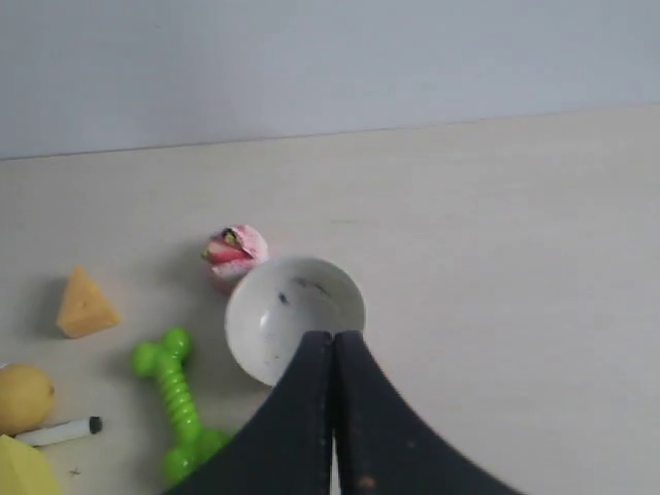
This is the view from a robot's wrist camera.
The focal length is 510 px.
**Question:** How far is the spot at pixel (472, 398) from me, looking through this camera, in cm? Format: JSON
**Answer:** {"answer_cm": 46}

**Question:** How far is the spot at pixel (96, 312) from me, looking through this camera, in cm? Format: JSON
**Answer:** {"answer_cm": 50}

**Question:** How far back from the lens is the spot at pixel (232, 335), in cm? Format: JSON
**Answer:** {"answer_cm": 45}

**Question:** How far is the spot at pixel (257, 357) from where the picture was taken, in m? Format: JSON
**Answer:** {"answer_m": 0.47}

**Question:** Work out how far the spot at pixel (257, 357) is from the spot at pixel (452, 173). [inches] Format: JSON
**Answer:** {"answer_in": 12}

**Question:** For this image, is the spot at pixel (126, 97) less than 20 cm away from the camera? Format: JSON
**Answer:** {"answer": false}

